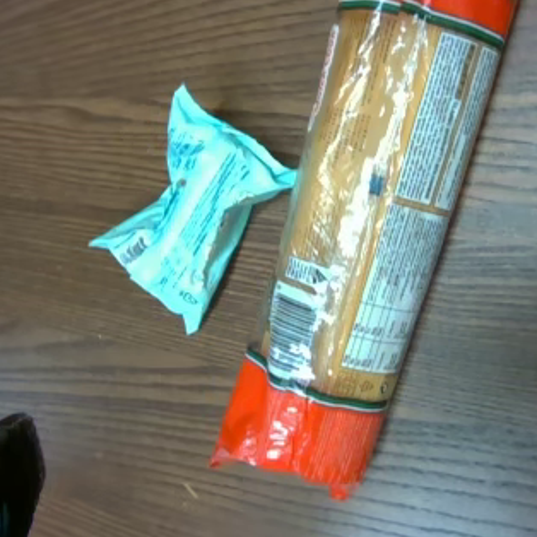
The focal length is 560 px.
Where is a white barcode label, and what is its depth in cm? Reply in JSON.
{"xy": [298, 308], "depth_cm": 26.4}
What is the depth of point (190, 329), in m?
0.347
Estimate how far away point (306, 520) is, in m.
0.320
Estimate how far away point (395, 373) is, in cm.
27.7
